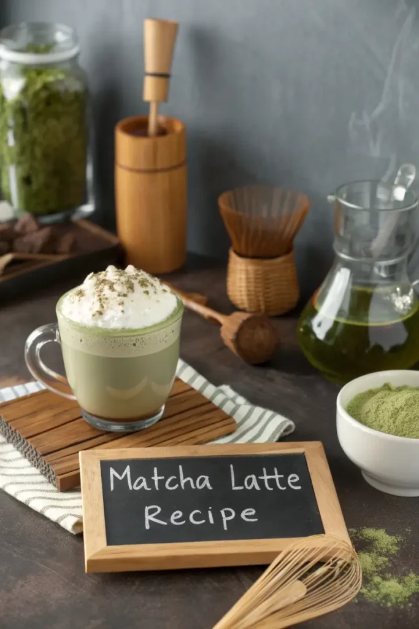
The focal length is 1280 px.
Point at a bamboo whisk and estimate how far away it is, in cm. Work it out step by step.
Position in the image: (262, 219)
Edge pixels: (223, 220), (304, 218)
Size in pixels = sqrt((304 - 223)^2 + (220 - 218)^2) = 81 px
Physical size: about 7.4 cm
Distance from the camera = focal length * physical size / size in pixels = 1280 * 7.4 / 81 = 116.9 cm
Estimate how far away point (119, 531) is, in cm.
88.1
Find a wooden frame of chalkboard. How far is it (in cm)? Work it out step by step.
Position in the image: (194, 549)
Edge pixels: (83, 524), (336, 494)
Size in pixels = sqrt((336 - 83)^2 + (524 - 494)^2) = 255 px
Physical size: about 17.5 cm
Distance from the camera = focal length * physical size / size in pixels = 1280 * 17.5 / 255 = 87.8 cm
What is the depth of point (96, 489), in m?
0.908
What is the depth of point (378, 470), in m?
0.927
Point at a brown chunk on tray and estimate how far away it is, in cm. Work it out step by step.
Position in the image: (36, 242)
Edge pixels: (13, 247), (54, 238)
Size in pixels = sqrt((54 - 13)^2 + (247 - 238)^2) = 42 px
Physical size: about 4.1 cm
Distance from the camera = focal length * physical size / size in pixels = 1280 * 4.1 / 42 = 125.0 cm
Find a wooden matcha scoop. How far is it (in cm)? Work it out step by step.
Position in the image: (241, 332)
Edge pixels: (178, 293), (273, 350)
Size in pixels = sqrt((273 - 178)^2 + (350 - 293)^2) = 111 px
Physical size: about 9.5 cm
Distance from the camera = focal length * physical size / size in pixels = 1280 * 9.5 / 111 = 109.5 cm
